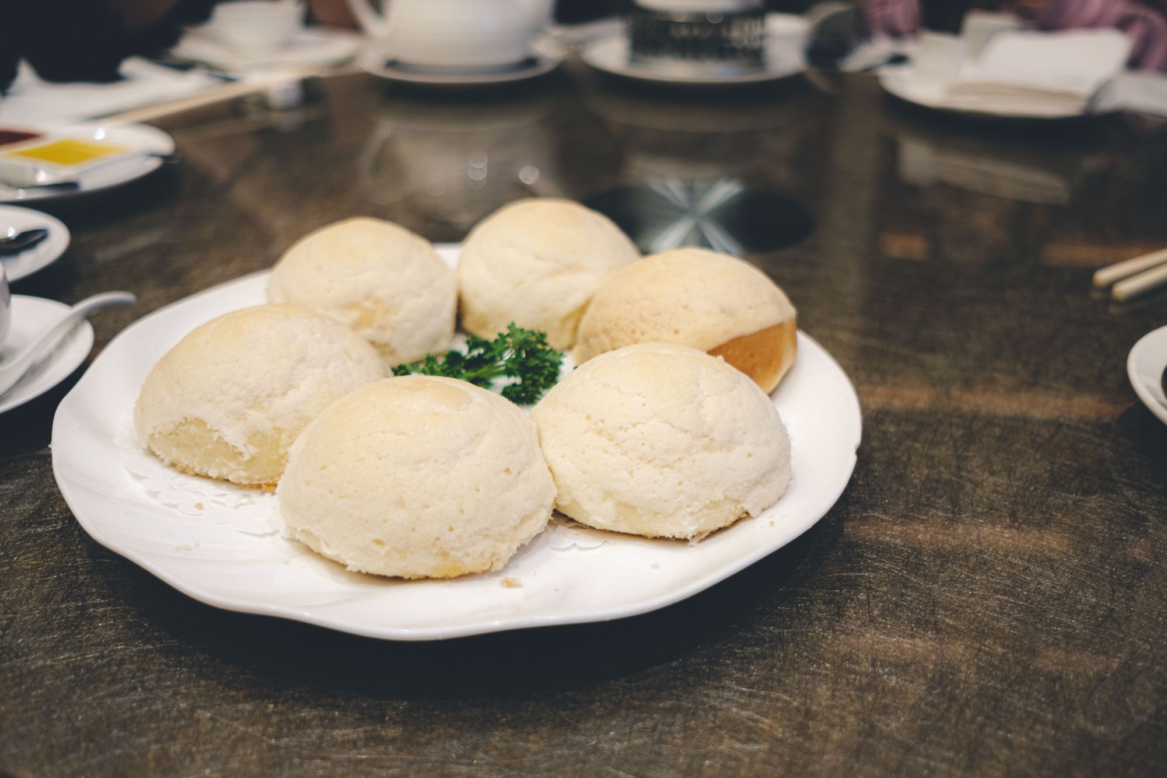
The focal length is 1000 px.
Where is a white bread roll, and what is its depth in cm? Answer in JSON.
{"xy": [416, 480], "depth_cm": 29.1}
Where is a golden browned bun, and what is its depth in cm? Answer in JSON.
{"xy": [694, 312], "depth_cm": 37.6}
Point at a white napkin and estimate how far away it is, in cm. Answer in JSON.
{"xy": [1044, 67], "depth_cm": 74.6}
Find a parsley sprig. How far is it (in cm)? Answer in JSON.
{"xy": [498, 363], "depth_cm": 39.3}
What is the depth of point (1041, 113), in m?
0.695
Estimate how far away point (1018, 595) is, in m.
0.308
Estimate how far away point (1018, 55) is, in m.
0.762
